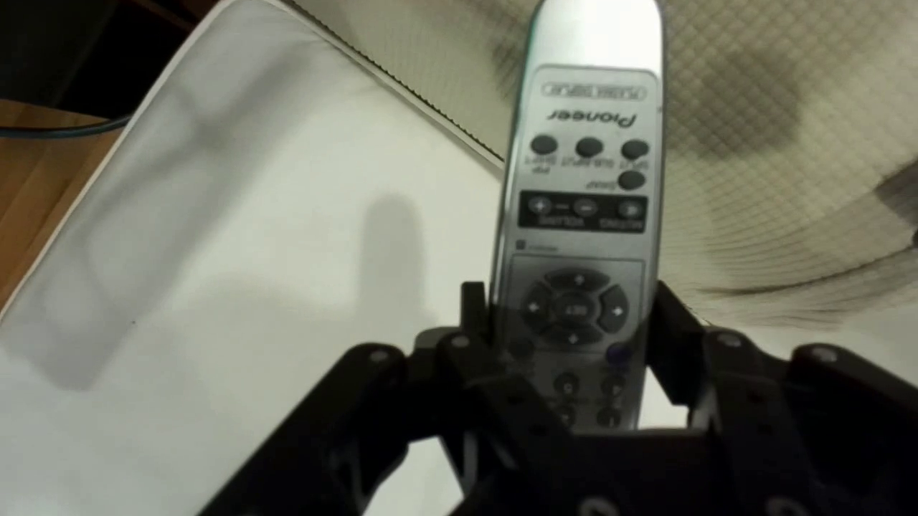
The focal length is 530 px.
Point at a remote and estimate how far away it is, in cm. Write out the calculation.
Location: (588, 107)
Edge pixels: (500, 203), (660, 222)
Span in pixels = sqrt((660 - 500)^2 + (222 - 203)^2) = 161 px
Physical span: about 4.3 cm
Distance from the camera = focal length * physical span / span in pixels = 530 * 4.3 / 161 = 14.2 cm
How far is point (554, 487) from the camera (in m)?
0.072
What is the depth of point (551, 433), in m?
0.086
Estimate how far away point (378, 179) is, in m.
0.419
